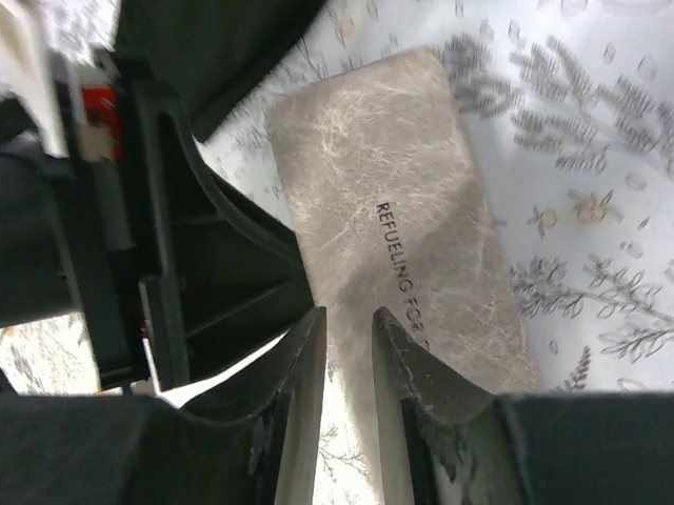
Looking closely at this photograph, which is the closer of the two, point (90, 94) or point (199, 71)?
point (90, 94)

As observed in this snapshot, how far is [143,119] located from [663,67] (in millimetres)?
160

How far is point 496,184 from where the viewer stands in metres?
0.18

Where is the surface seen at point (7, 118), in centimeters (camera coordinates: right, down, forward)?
(-8.1, -3.3, 11.4)

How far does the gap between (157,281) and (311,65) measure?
13.5 centimetres

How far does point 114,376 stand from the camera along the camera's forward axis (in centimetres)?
14.2

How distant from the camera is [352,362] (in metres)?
0.17

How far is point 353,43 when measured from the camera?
0.21m

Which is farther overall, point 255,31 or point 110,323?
point 255,31

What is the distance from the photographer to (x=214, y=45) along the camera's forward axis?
0.24 meters

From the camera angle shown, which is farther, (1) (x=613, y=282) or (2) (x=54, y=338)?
(2) (x=54, y=338)

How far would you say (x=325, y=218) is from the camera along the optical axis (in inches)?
6.55

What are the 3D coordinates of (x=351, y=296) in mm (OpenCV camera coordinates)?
(5, 16, 167)

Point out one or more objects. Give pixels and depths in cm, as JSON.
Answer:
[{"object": "printed lid", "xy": [395, 200], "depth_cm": 16.0}]

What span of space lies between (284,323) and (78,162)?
9.9cm

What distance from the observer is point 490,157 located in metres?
0.18

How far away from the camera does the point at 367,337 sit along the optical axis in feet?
0.55

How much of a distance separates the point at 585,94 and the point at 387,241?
0.09m
